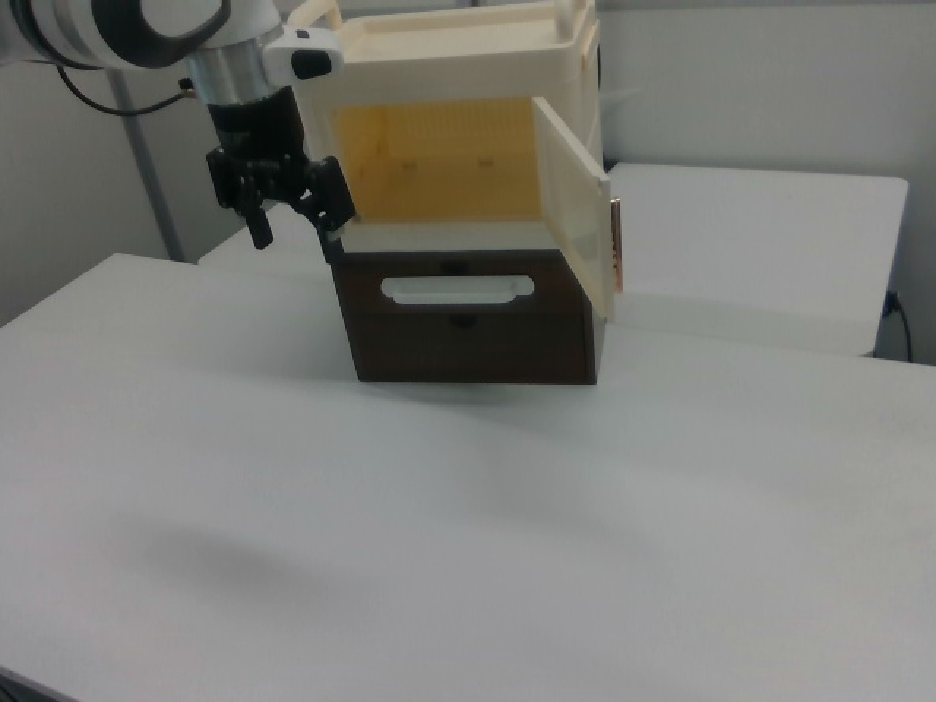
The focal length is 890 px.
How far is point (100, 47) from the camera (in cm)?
63.6
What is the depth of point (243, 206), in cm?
86.1
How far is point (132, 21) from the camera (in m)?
0.62
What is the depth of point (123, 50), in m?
0.63
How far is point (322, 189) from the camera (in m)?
0.79
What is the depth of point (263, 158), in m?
0.78
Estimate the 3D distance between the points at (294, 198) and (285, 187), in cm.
1.2
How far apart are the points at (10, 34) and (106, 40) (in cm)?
10.3
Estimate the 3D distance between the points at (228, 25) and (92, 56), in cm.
10.9
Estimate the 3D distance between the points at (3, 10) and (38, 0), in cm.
4.1
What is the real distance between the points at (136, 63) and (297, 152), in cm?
17.5
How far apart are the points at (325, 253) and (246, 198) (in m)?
0.09
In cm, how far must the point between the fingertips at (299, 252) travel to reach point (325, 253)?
4.9
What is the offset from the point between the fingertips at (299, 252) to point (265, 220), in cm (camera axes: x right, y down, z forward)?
-3.6, -3.4, 1.2
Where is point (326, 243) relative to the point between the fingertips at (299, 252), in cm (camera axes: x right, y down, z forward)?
3.4, -0.4, -4.3
